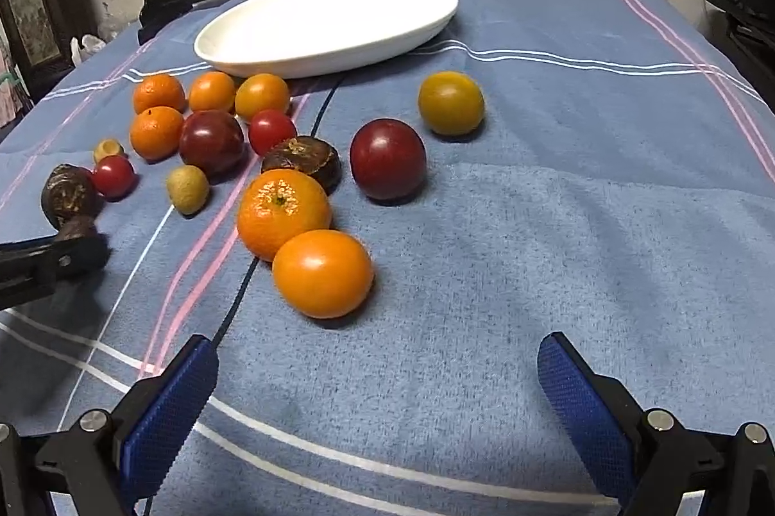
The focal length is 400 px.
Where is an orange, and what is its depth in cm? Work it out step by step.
Location: (285, 204)
Endpoints: (239, 233), (320, 185)
Size in pixels = sqrt((320 - 239)^2 + (233 - 185)^2) = 94 px
Real size ≈ 4.2 cm
Depth = focal length * real size / size in pixels = 400 * 4.2 / 94 = 17.9 cm
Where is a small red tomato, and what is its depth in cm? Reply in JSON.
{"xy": [271, 125], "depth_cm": 21.9}
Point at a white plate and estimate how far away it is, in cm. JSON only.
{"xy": [346, 22], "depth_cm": 36.8}
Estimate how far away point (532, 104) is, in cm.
24.1
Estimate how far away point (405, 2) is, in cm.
37.6
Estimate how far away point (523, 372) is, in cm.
13.1
